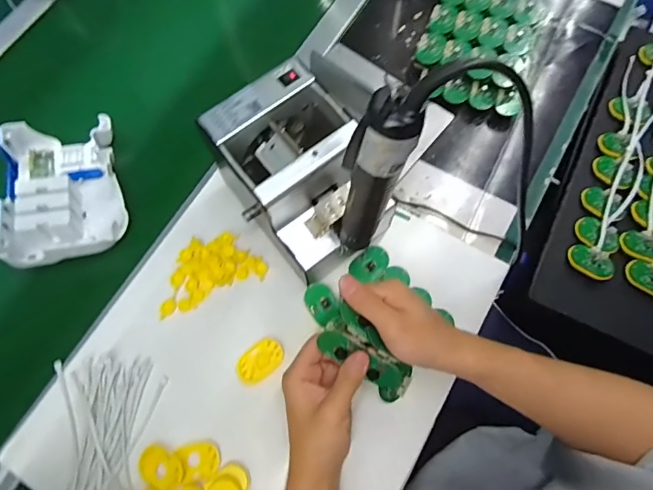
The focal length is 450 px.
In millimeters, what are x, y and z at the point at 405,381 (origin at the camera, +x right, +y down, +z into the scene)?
(86, 148, 491)

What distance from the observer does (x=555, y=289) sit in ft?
1.903

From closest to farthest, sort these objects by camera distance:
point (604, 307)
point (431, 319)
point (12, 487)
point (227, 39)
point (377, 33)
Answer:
point (431, 319), point (12, 487), point (604, 307), point (377, 33), point (227, 39)

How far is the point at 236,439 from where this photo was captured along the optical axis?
478mm

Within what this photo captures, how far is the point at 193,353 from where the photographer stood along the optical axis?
50.8 cm

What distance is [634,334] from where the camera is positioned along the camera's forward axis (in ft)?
1.841

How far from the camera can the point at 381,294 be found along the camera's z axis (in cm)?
41.5

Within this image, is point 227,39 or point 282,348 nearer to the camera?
point 282,348

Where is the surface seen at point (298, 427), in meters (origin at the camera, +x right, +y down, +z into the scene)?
(-0.026, 0.169, 0.415)

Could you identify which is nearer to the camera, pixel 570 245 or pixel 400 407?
pixel 400 407

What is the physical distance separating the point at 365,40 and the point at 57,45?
1.889ft

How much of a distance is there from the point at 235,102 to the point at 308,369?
27.4 cm

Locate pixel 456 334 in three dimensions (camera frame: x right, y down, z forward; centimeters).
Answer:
(11.8, 8.1, 41.2)

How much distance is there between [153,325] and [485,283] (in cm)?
39.1

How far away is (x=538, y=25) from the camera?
602mm

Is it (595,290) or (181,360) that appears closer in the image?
(181,360)

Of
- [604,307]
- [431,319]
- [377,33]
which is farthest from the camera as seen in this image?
[377,33]

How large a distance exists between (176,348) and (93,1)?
2.321 feet

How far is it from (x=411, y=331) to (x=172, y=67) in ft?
2.871

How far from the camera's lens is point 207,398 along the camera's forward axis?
49.2 centimetres

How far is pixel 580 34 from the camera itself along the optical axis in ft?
2.064

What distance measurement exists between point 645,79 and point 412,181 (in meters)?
0.380

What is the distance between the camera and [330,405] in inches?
15.74
